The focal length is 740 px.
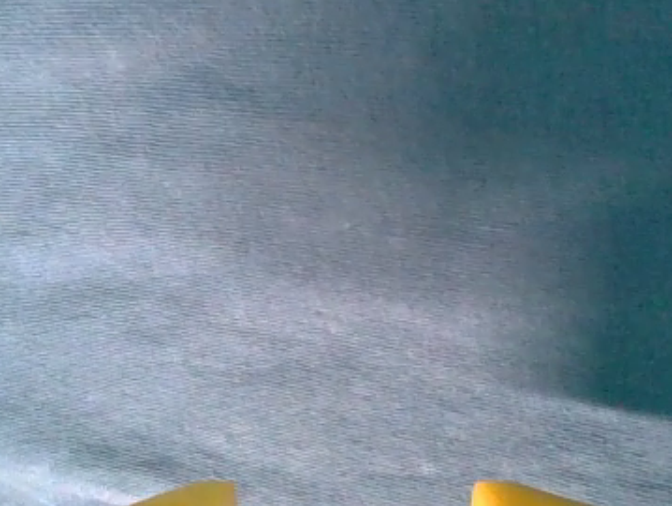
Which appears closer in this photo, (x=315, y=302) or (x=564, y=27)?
(x=564, y=27)

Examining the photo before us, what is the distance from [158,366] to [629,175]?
0.091 meters

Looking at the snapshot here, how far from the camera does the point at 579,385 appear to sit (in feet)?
0.342

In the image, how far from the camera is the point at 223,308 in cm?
12.6

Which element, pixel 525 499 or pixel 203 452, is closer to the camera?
pixel 525 499

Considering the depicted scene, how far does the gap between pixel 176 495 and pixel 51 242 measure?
69 millimetres

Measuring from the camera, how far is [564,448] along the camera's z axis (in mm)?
110

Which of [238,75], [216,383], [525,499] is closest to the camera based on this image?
[525,499]

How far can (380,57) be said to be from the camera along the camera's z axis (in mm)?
95

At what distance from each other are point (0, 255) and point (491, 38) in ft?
0.345

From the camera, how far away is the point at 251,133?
108 mm

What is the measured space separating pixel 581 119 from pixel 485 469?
6.0 centimetres

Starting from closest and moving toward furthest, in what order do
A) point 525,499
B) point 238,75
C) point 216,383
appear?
point 525,499 < point 238,75 < point 216,383

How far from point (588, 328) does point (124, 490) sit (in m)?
0.100

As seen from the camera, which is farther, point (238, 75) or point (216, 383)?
point (216, 383)

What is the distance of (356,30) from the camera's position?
0.095m

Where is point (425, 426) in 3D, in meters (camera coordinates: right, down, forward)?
(0.015, 0.028, 0.119)

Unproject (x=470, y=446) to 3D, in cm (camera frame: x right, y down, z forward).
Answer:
(2.2, 3.1, 11.8)

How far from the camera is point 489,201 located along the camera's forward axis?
97 millimetres

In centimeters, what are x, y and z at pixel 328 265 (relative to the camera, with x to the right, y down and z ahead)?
(-0.1, 0.2, 11.3)

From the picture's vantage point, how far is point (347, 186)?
10.5 centimetres

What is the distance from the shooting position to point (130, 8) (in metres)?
0.107

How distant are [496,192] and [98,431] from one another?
0.324 ft
